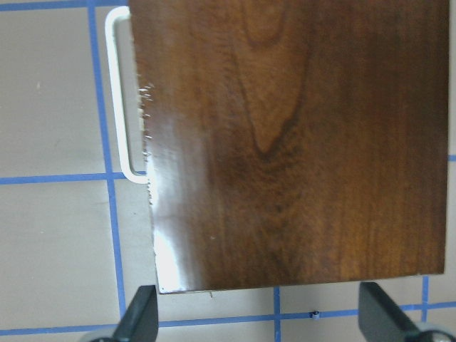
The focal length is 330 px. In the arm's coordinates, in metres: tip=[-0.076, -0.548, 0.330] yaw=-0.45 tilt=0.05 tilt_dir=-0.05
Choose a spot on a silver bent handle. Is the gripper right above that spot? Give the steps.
Silver bent handle: pixel (121, 13)
Spot straight below the gripper: (239, 225)
Offset right in the picture ≈ -0.104 m
Offset up in the picture ≈ 0.193 m
Picture right, in the arm's axes = (cos(yaw), sin(yaw)) = (cos(-0.45), sin(-0.45)) = (0.900, -0.435)
Picture up, in the arm's axes = (-sin(yaw), cos(yaw)) = (0.435, 0.900)
Move = offset right * picture right + offset up * picture up = -0.104 * (0.900, -0.435) + 0.193 * (0.435, 0.900) = (-0.010, 0.219) m
New position = tip + move = (-0.076, -0.548) + (-0.010, 0.219) = (-0.086, -0.329) m
Distance to move = sqrt((-0.010)^2 + 0.219^2) = 0.219 m
Lined up (within 0.02 m)? 0.219 >= 0.02, so no
